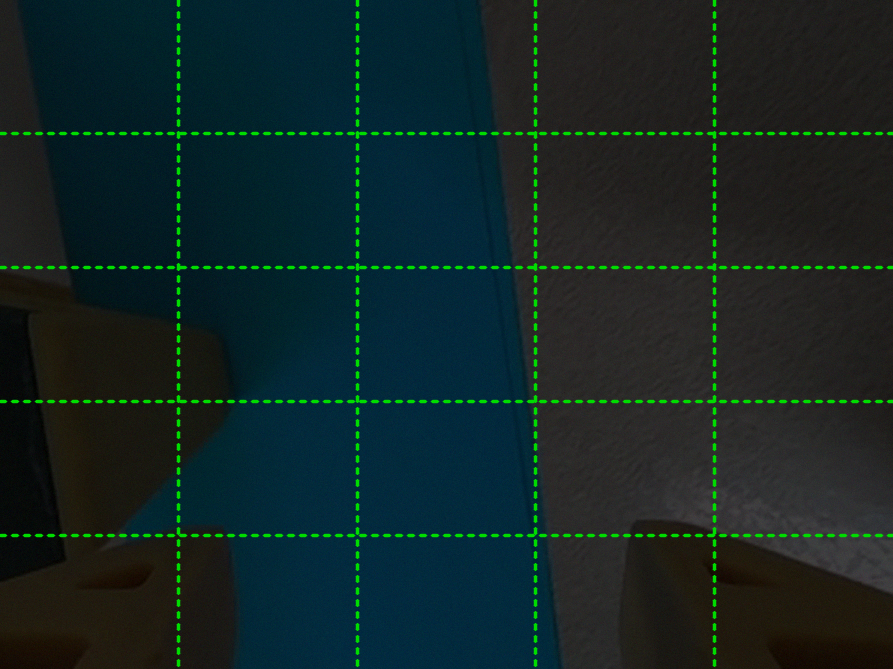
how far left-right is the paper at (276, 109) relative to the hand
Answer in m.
left: 0.024 m
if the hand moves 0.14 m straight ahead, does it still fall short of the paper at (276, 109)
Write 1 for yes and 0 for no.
0
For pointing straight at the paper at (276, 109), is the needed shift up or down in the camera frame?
up
